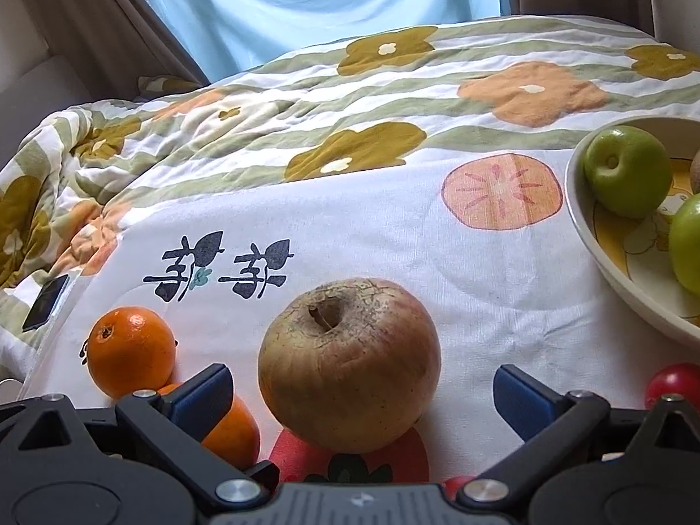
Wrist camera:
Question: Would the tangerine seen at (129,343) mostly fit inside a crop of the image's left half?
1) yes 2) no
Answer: 1) yes

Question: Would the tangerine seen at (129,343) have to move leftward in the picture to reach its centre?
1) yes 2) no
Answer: 2) no

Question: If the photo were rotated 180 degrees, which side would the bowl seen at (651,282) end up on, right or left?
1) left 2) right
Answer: 1) left

